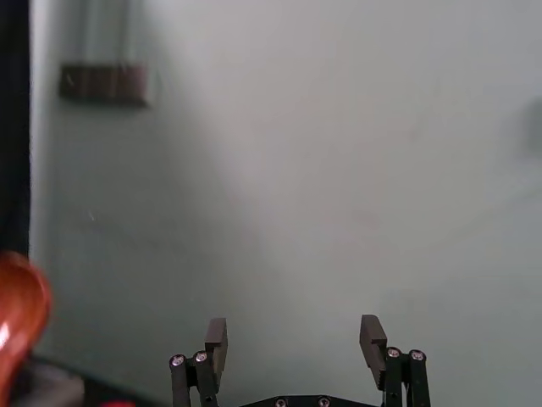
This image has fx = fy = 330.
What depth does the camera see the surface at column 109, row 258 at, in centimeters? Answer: 85.1 cm
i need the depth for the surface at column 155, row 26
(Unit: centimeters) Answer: 79.0 cm
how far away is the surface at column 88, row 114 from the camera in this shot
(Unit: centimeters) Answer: 85.6 cm
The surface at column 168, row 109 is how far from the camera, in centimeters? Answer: 78.9 cm
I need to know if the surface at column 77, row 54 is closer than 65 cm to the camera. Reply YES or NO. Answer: NO
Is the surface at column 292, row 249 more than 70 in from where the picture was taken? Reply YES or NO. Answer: NO
